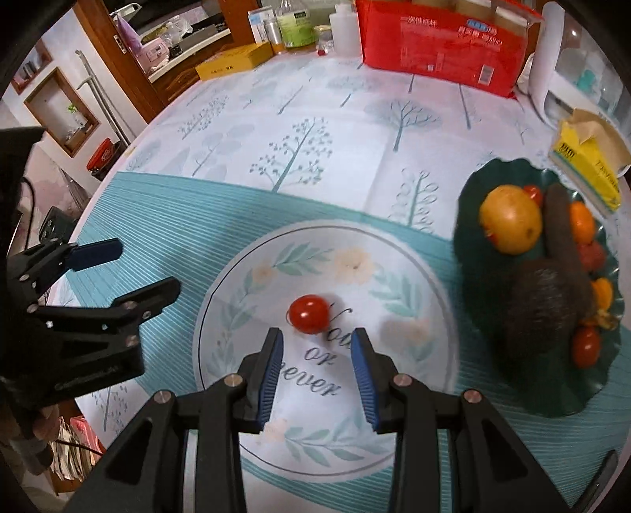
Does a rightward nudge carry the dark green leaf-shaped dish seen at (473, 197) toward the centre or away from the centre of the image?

Away from the centre.

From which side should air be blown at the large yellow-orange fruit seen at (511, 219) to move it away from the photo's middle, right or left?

Left.

